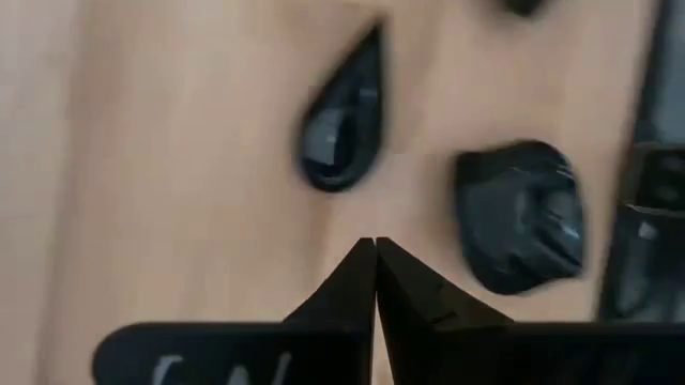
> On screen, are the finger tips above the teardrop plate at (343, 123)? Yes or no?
no
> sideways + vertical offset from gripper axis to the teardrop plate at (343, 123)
0.5 inches left, 1.1 inches up
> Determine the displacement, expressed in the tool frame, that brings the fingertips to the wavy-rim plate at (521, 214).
3.5 inches right, 0.9 inches down, 3.3 inches forward
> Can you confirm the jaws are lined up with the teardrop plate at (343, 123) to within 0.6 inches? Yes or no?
no
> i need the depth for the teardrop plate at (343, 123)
roughly 7.3 inches
